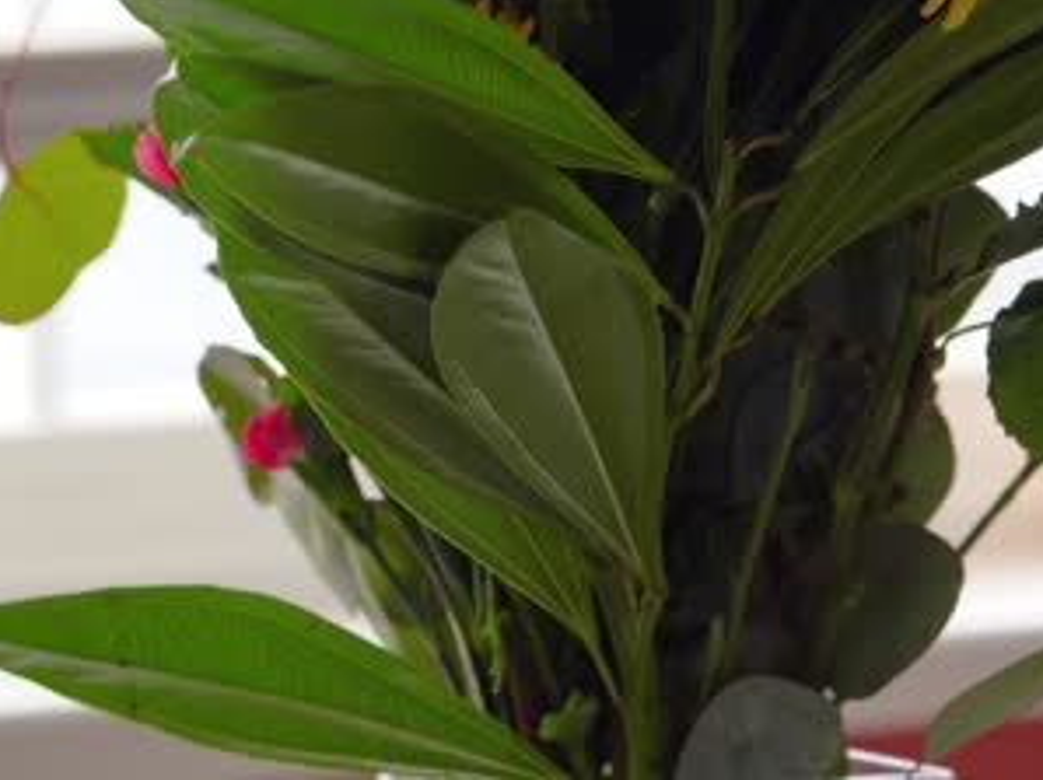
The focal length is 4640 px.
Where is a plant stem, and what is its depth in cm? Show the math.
Position in the image: (761, 522)
Edge pixels: (708, 694), (810, 355)
Size in pixels = √((810 - 708)² + (694 - 355)²) = 354 px
Actual size ≈ 7.2 cm
Distance = focal length · actual size / size in pixels = 4640 · 7.2 / 354 = 94.4 cm
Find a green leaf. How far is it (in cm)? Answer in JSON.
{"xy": [1009, 117], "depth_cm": 92.2}
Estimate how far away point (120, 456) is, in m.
1.664
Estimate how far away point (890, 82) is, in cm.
90.2
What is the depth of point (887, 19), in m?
0.913
